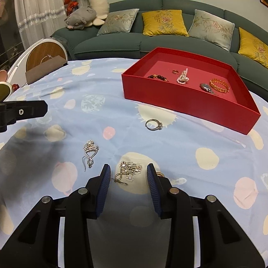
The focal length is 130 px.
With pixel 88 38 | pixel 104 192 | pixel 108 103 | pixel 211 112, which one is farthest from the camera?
pixel 88 38

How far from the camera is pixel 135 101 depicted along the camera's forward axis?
21.0cm

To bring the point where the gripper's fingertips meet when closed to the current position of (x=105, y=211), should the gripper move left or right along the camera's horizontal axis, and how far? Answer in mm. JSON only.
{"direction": "left", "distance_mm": 24}

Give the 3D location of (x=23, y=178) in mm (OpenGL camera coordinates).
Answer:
(-165, -68, -128)

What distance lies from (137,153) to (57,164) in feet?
0.36

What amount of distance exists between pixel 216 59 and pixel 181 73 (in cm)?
61.8

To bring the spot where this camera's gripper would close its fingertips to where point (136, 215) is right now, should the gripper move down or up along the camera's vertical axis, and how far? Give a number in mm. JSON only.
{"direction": "down", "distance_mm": 44}

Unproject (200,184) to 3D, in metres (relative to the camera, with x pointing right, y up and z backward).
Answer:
(0.075, -0.056, -0.120)

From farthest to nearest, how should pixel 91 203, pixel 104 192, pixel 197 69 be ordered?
pixel 197 69 > pixel 104 192 > pixel 91 203

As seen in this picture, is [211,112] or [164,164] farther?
[211,112]

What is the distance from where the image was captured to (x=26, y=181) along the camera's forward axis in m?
0.13

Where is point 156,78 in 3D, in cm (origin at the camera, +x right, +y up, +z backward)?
(5.3, 12.8, -27.0)

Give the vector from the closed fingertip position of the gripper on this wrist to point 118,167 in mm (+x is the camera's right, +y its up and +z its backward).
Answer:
(-12, -2, -12)

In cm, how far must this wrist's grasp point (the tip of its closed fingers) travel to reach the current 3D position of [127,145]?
3.8

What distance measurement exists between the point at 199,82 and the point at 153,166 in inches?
10.02

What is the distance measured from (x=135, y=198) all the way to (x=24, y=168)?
175 millimetres

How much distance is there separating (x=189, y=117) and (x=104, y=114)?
134mm

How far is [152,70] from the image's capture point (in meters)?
0.30

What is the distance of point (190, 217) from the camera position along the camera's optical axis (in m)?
0.05

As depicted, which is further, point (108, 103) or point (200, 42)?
point (200, 42)

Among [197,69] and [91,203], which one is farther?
[197,69]

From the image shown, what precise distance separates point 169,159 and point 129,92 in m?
0.13

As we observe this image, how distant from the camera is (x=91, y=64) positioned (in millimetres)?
367

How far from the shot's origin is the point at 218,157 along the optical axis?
13.7 cm

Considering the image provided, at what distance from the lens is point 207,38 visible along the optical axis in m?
0.73

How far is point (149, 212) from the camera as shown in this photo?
0.11m

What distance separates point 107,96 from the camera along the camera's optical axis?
0.23 m
